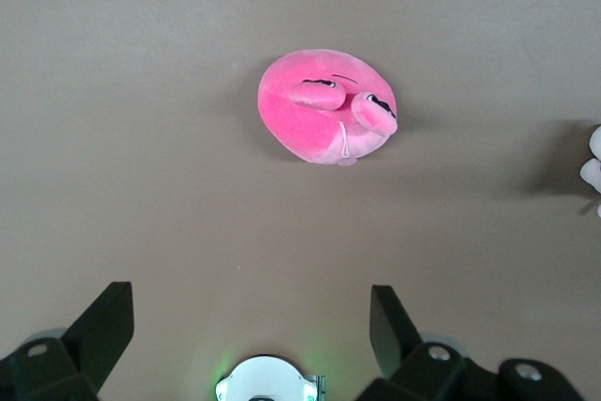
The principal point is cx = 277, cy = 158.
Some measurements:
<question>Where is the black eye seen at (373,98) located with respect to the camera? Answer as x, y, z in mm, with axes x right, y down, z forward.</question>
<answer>108, -67, 455</answer>
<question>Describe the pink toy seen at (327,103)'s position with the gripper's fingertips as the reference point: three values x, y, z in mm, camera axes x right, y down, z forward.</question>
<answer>64, -120, 268</answer>
